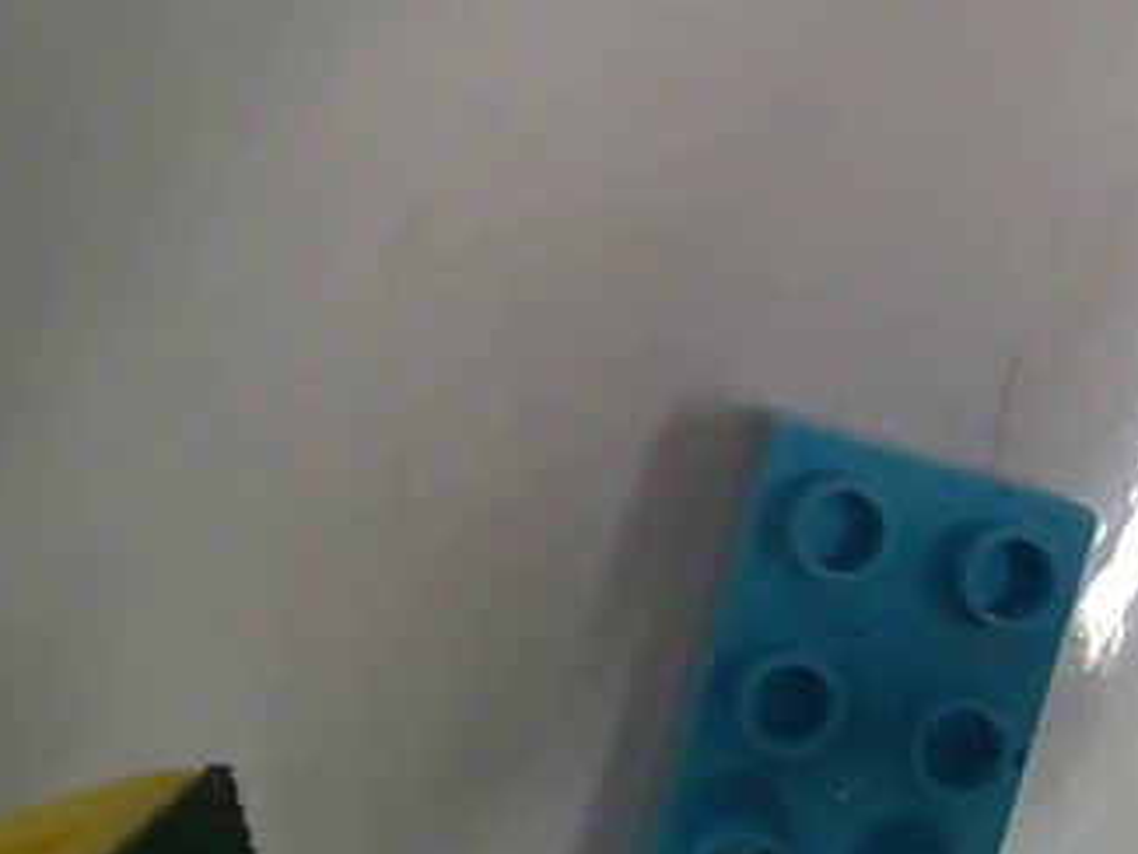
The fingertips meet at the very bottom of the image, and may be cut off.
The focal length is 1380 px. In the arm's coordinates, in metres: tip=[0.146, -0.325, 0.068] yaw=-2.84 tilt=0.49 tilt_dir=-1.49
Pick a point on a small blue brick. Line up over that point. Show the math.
Small blue brick: at (898, 589)
Spot straight below the gripper: (755, 726)
Offset right in the picture: about 0.013 m
Offset up in the picture: about 0.012 m
Picture right, in the arm's axes = (cos(yaw), sin(yaw)) = (cos(-2.84), sin(-2.84)) = (-0.955, -0.297)
Picture up, in the arm's axes = (-sin(yaw), cos(yaw)) = (0.297, -0.955)
Move = offset right * picture right + offset up * picture up = 0.013 * (-0.955, -0.297) + 0.012 * (0.297, -0.955) = (-0.009, -0.015) m
New position = tip + move = (0.146, -0.325) + (-0.009, -0.015) = (0.137, -0.340) m
Distance to move = sqrt((-0.009)^2 + (-0.015)^2) = 0.017 m
Already lined up (within 0.02 m)? 0.017 < 0.02, so yes
